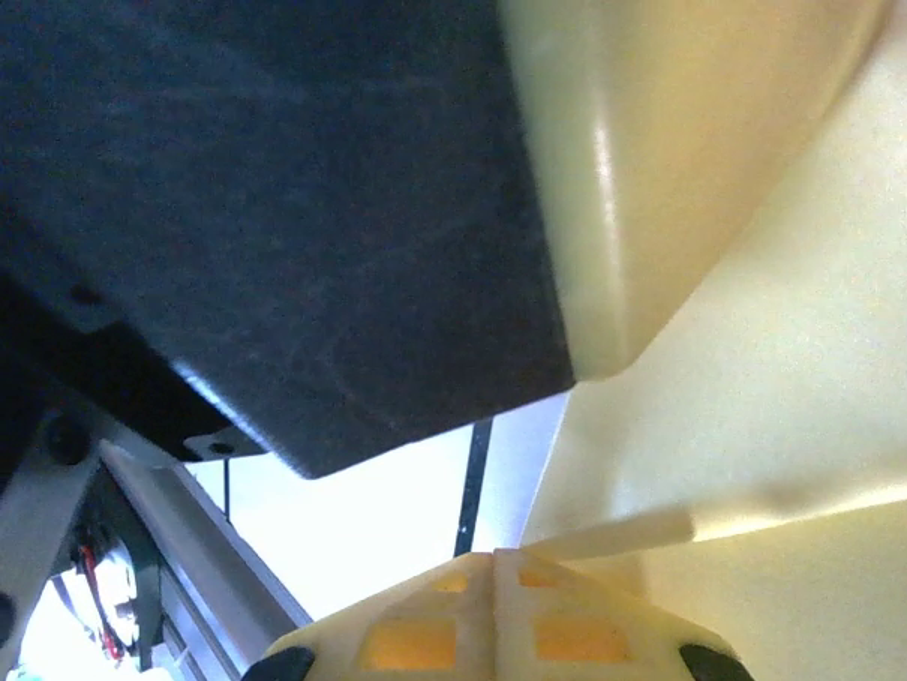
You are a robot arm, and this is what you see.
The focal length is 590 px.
Per the wrist feed, pointing the jaws at the dark housing at column 272, row 195 needs a move up.
The camera sees the dark housing at column 272, row 195 at a depth of 33 mm.
To point right at the sheet at column 780, row 300, the image-frame shift for the gripper is up.
The sheet at column 780, row 300 appears at a camera distance of 62 mm.
